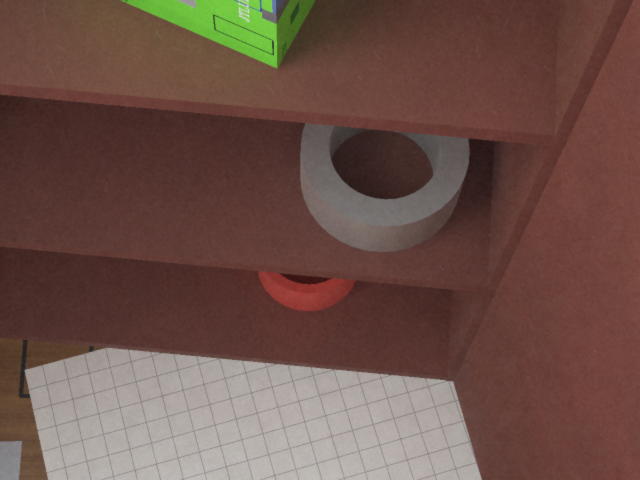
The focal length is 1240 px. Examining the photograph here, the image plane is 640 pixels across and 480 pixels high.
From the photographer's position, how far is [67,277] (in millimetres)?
1101

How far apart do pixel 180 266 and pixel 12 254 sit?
0.15 meters

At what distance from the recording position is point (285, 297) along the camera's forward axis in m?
1.07

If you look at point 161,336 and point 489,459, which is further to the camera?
point 161,336

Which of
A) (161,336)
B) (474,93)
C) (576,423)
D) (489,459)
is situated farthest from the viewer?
(161,336)

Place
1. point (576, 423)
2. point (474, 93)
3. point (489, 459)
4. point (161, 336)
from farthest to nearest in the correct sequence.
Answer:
point (161, 336) → point (489, 459) → point (576, 423) → point (474, 93)

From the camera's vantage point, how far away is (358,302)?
43.23 inches

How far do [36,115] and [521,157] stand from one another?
0.36 m

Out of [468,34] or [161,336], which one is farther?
[161,336]

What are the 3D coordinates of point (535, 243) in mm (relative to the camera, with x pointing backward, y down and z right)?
(-736, 2, 128)

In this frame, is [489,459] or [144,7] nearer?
[144,7]

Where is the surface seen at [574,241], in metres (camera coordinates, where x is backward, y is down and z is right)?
(-0.662, 0.001, 0.136)

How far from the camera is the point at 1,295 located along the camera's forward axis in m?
1.09

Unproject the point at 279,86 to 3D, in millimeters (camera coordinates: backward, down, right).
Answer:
(-644, -80, -21)

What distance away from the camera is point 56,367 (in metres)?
1.08

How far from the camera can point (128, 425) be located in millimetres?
1065

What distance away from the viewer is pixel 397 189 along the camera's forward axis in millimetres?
882

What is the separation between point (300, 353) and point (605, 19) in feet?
1.95

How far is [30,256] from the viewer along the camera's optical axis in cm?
110.7

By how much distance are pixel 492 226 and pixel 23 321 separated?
44.8 centimetres

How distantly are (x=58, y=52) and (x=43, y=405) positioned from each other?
1.628ft

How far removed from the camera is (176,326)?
1.09 meters

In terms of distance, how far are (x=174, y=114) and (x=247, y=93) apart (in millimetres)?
267
